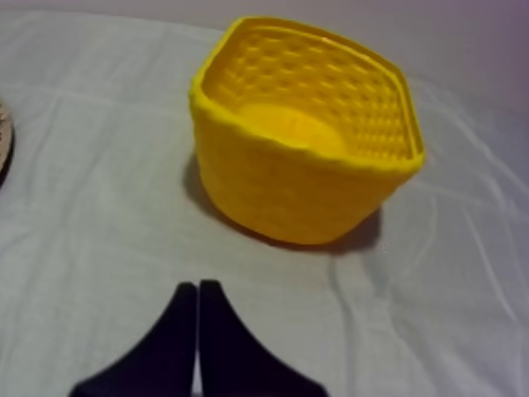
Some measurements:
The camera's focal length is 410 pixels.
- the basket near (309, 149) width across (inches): 6.2
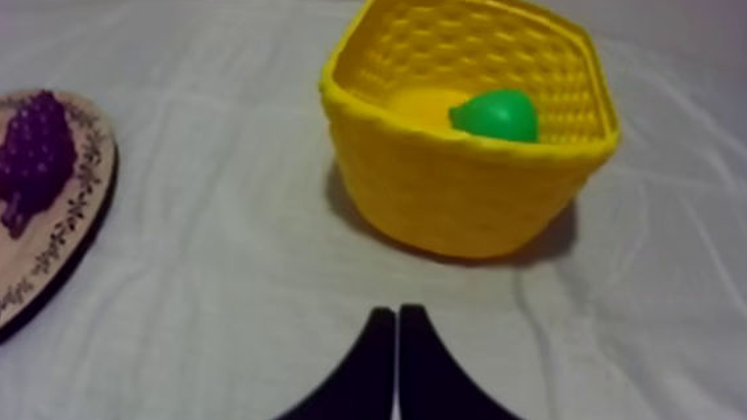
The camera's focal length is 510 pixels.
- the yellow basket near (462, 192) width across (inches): 6.5
